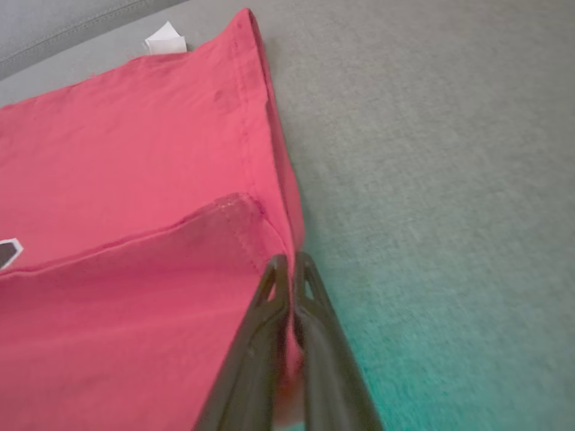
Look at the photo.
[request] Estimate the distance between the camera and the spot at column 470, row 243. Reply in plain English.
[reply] The spot at column 470, row 243 is at a depth of 122 millimeters.
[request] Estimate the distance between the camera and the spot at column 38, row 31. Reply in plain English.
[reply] The spot at column 38, row 31 is at a depth of 430 millimeters.
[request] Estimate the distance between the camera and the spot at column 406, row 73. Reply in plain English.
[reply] The spot at column 406, row 73 is at a depth of 175 millimeters.
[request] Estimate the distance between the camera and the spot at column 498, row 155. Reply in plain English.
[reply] The spot at column 498, row 155 is at a depth of 139 millimeters.
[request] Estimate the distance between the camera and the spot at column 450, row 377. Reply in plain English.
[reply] The spot at column 450, row 377 is at a depth of 103 millimeters.
